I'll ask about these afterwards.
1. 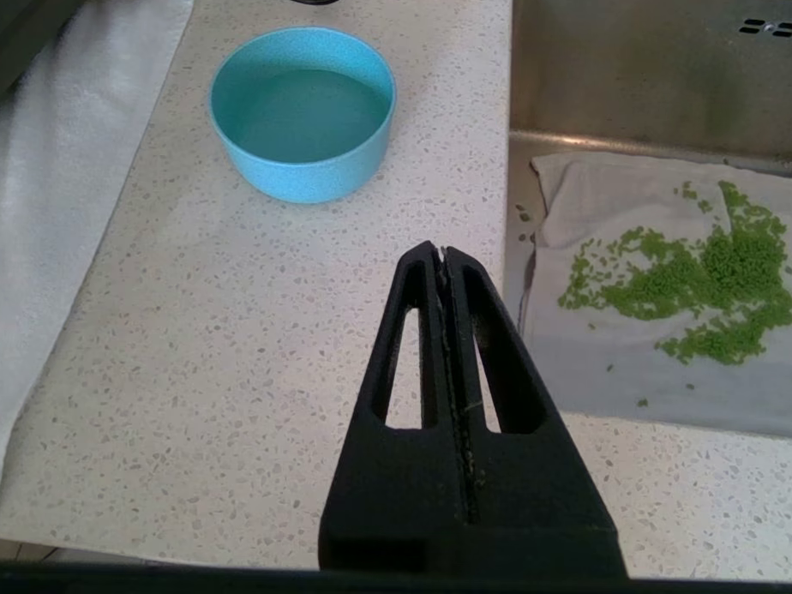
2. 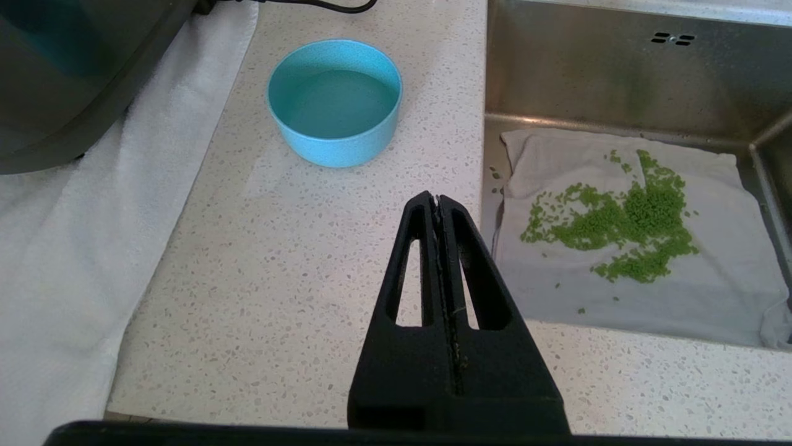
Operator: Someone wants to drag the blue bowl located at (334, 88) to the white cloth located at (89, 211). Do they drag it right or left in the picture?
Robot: left
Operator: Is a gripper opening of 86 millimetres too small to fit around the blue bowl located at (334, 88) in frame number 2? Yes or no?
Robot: yes
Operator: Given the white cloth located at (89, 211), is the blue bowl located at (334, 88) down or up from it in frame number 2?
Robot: up
